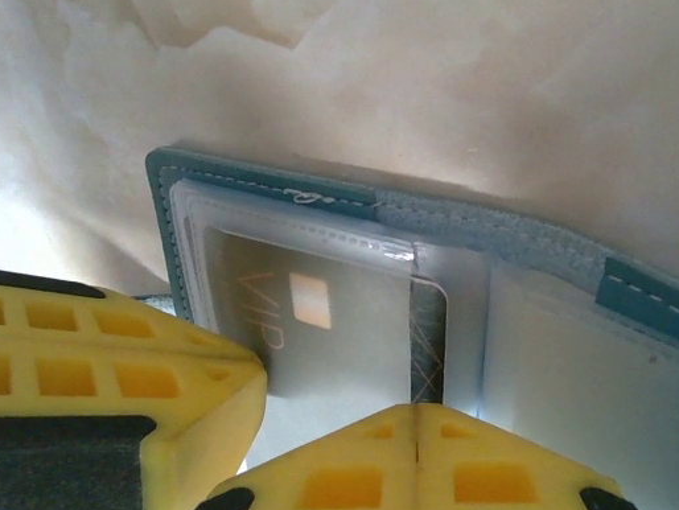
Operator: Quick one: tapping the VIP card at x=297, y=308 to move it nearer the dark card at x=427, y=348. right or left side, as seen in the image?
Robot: left
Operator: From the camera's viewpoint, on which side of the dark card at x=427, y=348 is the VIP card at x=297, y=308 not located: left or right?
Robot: right
